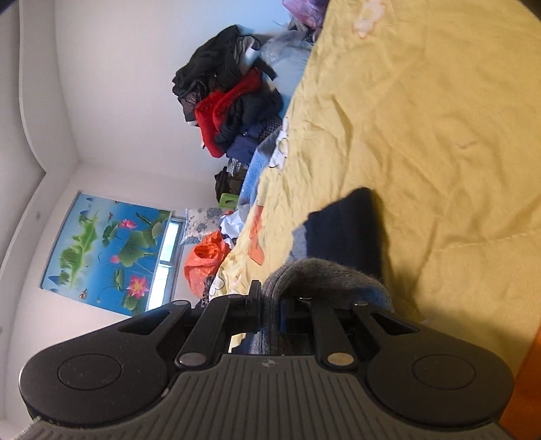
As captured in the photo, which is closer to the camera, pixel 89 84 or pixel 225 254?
pixel 225 254

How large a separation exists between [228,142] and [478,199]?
1.621m

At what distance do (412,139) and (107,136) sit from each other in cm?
312.4

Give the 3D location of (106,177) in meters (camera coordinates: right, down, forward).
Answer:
(-2.023, -0.624, 2.671)

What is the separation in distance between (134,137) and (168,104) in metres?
0.649

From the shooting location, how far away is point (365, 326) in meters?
0.071

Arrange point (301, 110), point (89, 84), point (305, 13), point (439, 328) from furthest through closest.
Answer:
point (89, 84) > point (305, 13) > point (301, 110) > point (439, 328)

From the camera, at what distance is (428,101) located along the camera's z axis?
11.4 centimetres

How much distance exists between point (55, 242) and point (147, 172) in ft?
4.719

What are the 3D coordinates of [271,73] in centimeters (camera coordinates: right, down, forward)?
(3.0, -98.0, 140.9)

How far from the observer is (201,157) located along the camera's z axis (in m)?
2.690

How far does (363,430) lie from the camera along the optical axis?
0.034 metres

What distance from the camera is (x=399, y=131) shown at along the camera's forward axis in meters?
0.142

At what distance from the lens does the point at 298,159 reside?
1.059 feet

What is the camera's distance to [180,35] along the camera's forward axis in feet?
5.055

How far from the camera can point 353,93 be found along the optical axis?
208 mm

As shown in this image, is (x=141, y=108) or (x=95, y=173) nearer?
(x=141, y=108)

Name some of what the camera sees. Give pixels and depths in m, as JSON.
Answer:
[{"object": "sweater", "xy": [321, 271], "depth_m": 0.109}, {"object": "orange bag", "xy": [206, 261], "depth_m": 1.033}]
